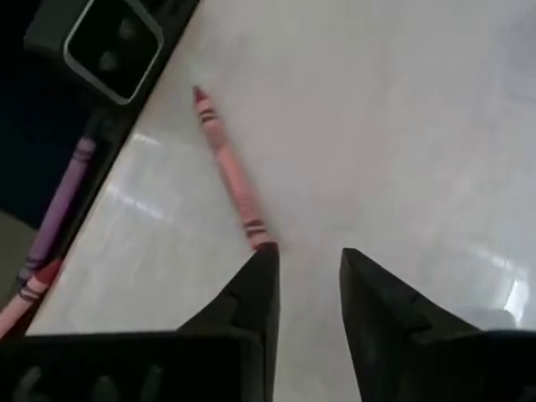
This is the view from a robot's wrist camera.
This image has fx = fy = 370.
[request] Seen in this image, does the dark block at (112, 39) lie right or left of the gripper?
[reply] left
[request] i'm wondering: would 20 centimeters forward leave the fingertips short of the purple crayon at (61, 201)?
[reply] no
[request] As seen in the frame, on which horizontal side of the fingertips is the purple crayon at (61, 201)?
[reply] left
